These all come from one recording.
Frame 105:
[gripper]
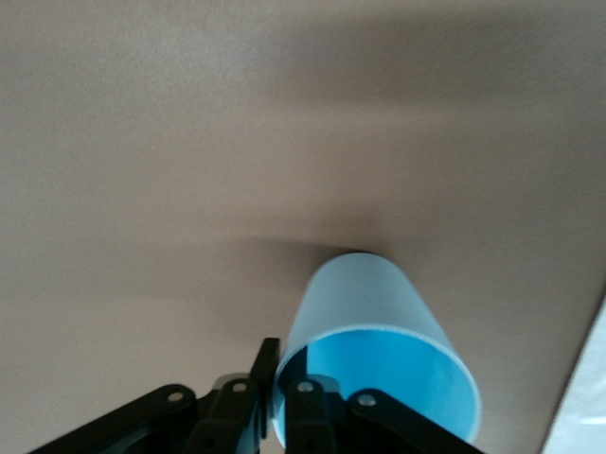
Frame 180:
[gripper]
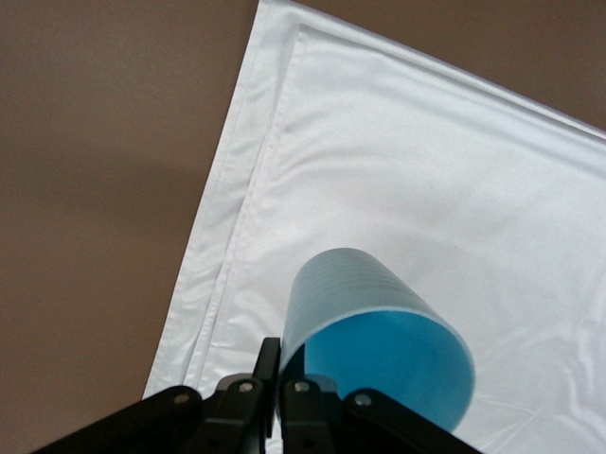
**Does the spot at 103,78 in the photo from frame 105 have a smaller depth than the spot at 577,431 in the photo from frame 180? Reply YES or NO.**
YES.

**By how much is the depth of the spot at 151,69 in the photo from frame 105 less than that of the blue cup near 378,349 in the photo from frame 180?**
40 mm.

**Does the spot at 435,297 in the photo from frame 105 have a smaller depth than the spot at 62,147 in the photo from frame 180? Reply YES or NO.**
YES.

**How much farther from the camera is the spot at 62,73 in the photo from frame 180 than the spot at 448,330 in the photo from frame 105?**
131 mm.

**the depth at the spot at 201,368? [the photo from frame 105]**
~246 mm.

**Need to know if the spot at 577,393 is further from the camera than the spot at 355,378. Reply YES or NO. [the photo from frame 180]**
YES.

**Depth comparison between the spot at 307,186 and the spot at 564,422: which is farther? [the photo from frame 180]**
The spot at 564,422.

